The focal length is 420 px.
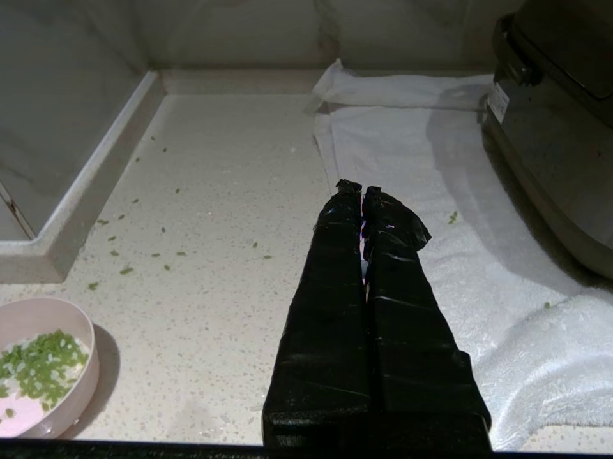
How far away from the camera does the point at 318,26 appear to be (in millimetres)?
653

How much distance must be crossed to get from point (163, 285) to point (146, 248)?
0.06 meters

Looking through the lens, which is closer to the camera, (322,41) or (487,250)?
(487,250)

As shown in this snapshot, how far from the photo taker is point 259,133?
613 mm

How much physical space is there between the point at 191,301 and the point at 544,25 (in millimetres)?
423

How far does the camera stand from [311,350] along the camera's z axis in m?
0.08

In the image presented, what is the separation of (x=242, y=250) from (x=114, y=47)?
353 millimetres

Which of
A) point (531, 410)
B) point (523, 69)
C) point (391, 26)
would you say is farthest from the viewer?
point (391, 26)

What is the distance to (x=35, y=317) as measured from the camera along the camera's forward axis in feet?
1.14

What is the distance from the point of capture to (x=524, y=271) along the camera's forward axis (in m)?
0.40

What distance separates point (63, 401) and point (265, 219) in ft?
0.85

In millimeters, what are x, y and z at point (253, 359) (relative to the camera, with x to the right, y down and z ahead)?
(-44, 108, 344)

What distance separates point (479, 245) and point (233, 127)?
0.39 metres

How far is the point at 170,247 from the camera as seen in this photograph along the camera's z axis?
44.3 cm

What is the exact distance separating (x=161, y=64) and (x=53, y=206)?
36.9 cm

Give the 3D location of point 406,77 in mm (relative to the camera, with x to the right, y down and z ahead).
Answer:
(152, -232, 635)

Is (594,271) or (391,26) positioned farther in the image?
(391,26)

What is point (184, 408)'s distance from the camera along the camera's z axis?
315 millimetres

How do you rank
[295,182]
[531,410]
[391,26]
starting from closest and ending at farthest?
[531,410] → [295,182] → [391,26]

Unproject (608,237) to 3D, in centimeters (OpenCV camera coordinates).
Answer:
(24.2, 0.6, 32.6)

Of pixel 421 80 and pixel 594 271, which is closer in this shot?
pixel 594 271

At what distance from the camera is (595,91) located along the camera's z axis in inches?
12.58

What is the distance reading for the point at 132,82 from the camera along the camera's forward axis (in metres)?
0.62
